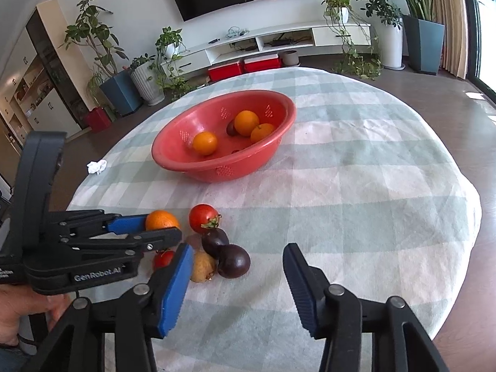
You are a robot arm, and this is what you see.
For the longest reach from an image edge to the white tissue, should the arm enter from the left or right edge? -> right
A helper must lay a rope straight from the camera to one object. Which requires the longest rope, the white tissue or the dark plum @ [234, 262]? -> the white tissue
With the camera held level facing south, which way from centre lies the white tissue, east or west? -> east
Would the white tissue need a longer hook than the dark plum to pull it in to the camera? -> yes
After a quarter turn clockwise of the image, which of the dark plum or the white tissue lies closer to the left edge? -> the dark plum
